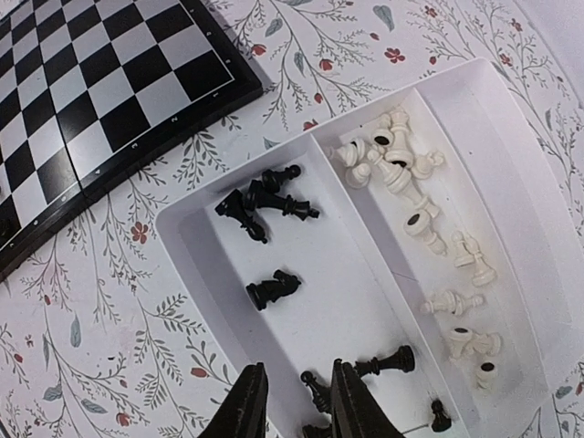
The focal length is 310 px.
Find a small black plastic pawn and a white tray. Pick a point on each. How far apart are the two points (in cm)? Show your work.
Small black plastic pawn: at (272, 180), depth ≈ 19.0 cm
White tray: at (368, 277), depth ≈ 19.5 cm
Offset across the image ≈ 8.7 cm
Depth offset = 19.5 - 19.0 = 0.5 cm
Straight-line distance = √(offset across the image² + depth offset²) = √(8.7² + 0.5²) = 8.7 cm
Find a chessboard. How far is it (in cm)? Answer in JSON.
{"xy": [110, 81], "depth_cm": 18.6}
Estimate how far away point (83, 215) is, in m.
0.190
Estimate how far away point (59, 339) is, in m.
0.177
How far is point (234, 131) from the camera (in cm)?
20.4
